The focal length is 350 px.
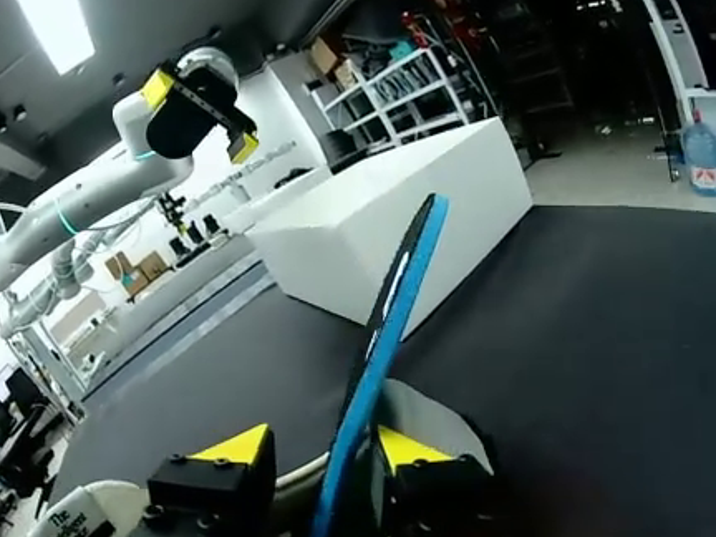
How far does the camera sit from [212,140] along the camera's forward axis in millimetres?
4219

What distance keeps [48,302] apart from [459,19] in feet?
12.345

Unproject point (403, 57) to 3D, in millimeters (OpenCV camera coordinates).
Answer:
(486, -2060, 2931)

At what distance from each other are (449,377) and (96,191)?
0.552 metres

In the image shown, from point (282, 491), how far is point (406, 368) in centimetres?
19.4

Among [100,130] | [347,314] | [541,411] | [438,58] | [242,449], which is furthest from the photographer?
[100,130]

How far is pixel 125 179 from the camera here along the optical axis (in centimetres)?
44.8

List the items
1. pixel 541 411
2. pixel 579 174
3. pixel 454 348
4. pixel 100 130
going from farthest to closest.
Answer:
pixel 100 130 → pixel 579 174 → pixel 454 348 → pixel 541 411

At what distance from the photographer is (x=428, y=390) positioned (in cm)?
27.8

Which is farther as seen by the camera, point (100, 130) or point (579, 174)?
point (100, 130)

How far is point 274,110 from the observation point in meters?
4.602

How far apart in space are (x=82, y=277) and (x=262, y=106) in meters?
3.842

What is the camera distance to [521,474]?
0.170 metres

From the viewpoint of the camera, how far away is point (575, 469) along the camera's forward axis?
0.152 m

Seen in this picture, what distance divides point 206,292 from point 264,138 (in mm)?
3993

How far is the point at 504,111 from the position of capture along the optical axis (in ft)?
9.632

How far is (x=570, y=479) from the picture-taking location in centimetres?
14.8

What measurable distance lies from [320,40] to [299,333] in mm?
4681

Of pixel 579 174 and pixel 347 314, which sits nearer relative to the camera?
pixel 347 314

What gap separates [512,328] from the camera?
290mm

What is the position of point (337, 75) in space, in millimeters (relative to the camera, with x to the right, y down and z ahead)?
(-224, -2684, 4300)

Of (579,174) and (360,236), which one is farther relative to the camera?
(579,174)

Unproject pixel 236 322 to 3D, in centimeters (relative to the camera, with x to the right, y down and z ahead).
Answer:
(-24.8, 10.8, 67.6)
